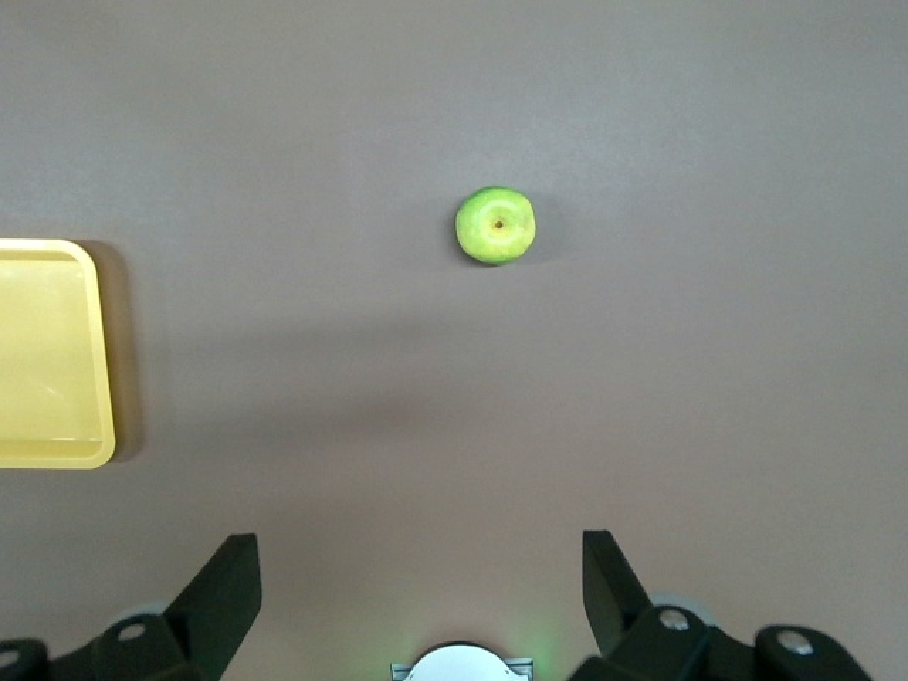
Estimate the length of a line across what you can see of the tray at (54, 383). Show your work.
Actual span ≈ 26.3 cm
Edges: (57, 240), (57, 467)
Apparent span = 467 − 240 = 227 px
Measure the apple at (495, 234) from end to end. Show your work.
Actual span ≈ 7.7 cm
Edges: (495, 186), (495, 264)
Apparent span = 264 − 186 = 78 px
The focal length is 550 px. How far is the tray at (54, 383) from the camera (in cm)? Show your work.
Depth = focal length × actual span ÷ apparent span = 550 × 26.3 ÷ 227 = 63.7 cm
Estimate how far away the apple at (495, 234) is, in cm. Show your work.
Depth = focal length × actual span ÷ apparent span = 550 × 7.7 ÷ 78 = 54.3 cm
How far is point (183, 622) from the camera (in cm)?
11.3
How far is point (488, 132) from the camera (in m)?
0.582
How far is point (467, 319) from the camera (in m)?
0.624
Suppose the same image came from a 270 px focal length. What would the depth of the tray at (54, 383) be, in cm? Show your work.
Depth = focal length × actual span ÷ apparent span = 270 × 26.3 ÷ 227 = 31.3 cm
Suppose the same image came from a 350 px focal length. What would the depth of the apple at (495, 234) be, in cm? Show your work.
Depth = focal length × actual span ÷ apparent span = 350 × 7.7 ÷ 78 = 34.6 cm
